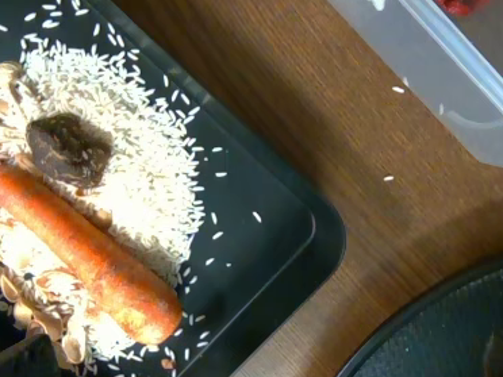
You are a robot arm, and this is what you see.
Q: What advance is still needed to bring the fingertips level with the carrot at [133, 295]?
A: Approx. 10.7 cm
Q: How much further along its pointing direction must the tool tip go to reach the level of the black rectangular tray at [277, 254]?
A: Approx. 14.3 cm
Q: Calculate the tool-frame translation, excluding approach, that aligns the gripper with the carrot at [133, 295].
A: Left 7.1 cm / down 6.8 cm
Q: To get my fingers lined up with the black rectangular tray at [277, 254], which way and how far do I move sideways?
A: Right 0.2 cm
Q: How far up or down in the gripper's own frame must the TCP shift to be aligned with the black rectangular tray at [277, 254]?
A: Down 6.7 cm
